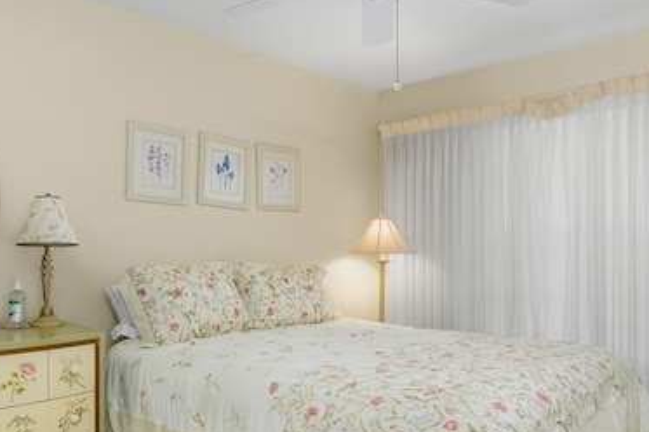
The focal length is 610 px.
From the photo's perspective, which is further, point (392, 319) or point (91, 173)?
point (392, 319)

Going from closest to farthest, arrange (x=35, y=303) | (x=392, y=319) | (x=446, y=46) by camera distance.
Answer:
(x=35, y=303)
(x=446, y=46)
(x=392, y=319)

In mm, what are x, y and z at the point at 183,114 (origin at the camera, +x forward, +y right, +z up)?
(3646, -833, 596)

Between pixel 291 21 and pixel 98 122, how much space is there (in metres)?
1.20

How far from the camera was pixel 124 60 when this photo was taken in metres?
3.39

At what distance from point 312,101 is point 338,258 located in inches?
45.9

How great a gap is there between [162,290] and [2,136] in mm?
1028

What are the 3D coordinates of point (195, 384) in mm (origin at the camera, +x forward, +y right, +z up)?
(2408, -518, -678)

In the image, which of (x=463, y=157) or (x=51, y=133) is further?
(x=463, y=157)

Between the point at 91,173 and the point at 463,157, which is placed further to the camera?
the point at 463,157

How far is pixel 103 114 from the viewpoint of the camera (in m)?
3.28

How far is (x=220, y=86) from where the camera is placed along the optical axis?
12.6ft

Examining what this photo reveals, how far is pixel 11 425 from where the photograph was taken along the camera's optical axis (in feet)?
7.57

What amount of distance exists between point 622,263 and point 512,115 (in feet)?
3.95

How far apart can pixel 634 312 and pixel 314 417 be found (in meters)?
2.36

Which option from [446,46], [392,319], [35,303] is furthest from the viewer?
[392,319]

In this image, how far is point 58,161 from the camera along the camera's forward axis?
3.09m

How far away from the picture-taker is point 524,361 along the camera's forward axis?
2350 mm

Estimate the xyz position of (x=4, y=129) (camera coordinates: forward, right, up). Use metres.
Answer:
(2.91, -1.50, 0.40)

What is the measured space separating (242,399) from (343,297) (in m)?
2.43

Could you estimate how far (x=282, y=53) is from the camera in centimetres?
405

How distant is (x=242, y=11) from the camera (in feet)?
8.72

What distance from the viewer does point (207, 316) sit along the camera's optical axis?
3085 millimetres
